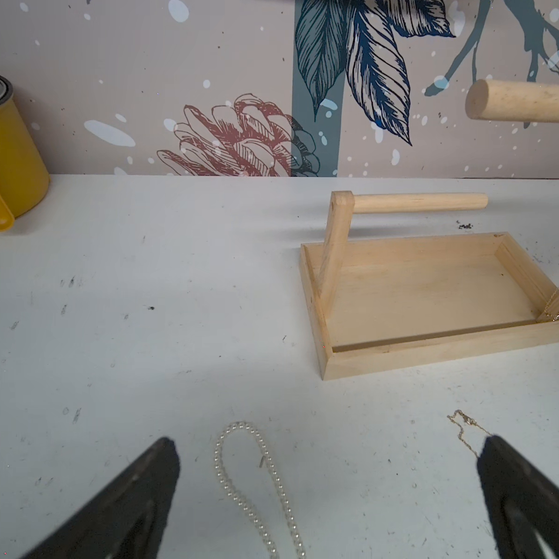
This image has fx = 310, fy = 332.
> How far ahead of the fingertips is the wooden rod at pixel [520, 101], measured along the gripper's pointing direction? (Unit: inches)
4.7 in
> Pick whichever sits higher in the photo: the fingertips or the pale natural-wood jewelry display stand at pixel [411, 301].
the pale natural-wood jewelry display stand at pixel [411, 301]
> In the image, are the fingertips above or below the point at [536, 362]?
below
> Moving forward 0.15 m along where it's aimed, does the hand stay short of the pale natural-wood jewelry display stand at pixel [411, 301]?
yep
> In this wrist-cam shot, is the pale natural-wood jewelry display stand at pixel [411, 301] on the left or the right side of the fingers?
right
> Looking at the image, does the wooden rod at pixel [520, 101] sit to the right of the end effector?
yep
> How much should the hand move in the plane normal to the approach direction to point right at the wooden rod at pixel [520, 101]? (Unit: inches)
right 3.9 in, then up 3.5 in
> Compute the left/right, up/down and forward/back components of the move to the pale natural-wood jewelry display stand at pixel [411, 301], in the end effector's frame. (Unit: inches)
right 4.1 in, then down 4.6 in, then forward 10.6 in
